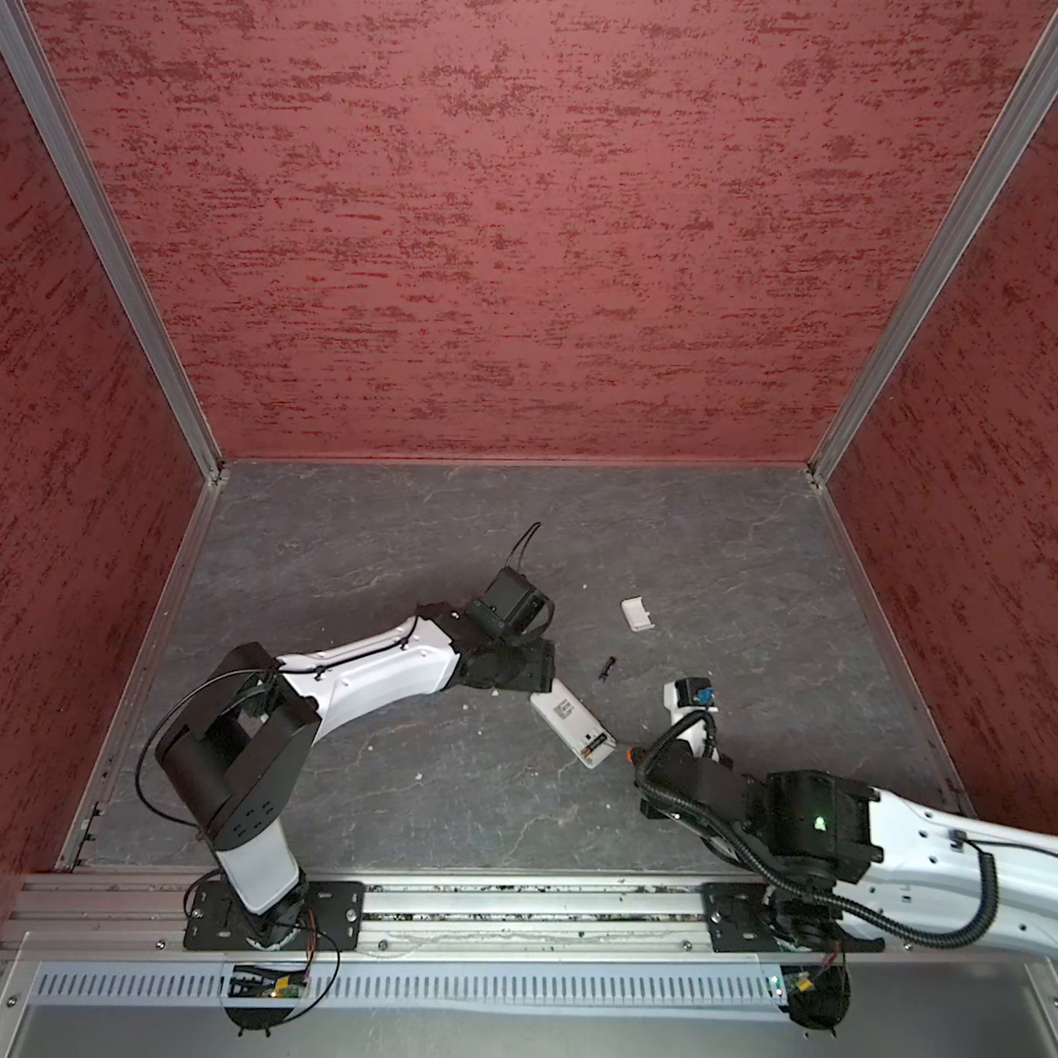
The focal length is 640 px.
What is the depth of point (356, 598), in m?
1.046
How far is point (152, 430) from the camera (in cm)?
107.4
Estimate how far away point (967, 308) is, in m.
0.910
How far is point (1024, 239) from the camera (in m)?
0.812
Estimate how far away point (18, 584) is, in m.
0.760
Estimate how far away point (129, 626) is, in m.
1.002
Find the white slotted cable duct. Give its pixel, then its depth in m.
(754, 981), 0.719 m
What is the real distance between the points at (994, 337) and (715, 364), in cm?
37.6
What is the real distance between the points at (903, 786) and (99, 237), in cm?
134.6
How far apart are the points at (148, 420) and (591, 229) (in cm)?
76.6
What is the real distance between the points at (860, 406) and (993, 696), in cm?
53.4
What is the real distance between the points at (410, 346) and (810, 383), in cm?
70.9
